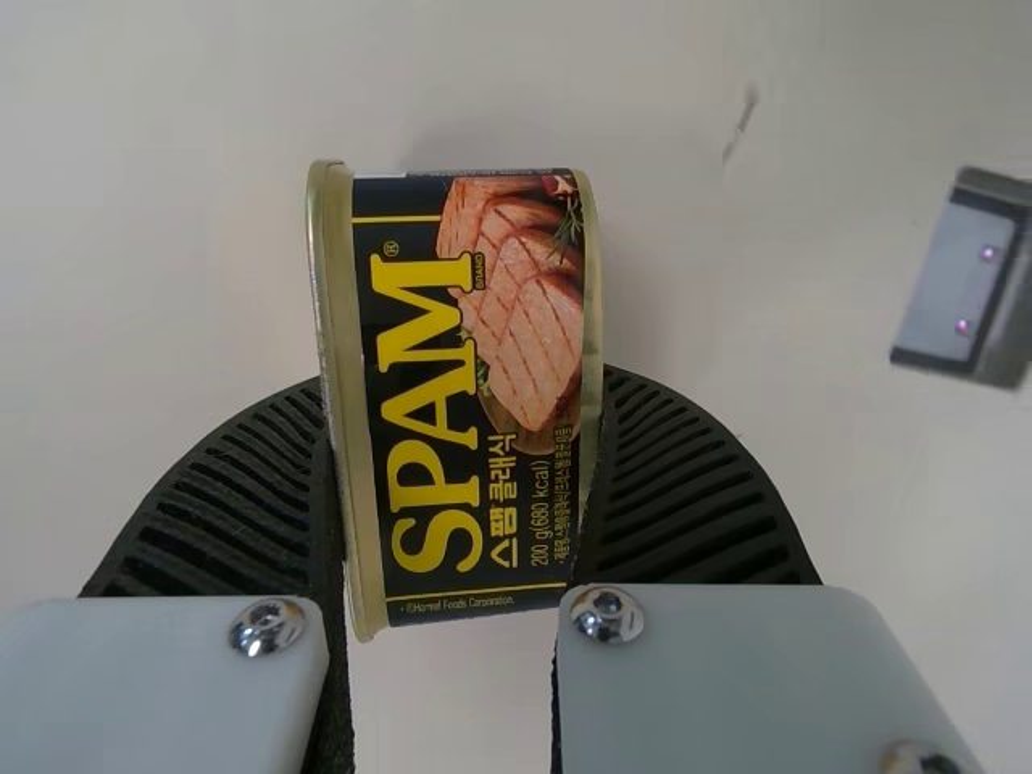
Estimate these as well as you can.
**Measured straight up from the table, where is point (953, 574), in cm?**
about 0.0 cm

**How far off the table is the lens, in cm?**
about 17.5 cm

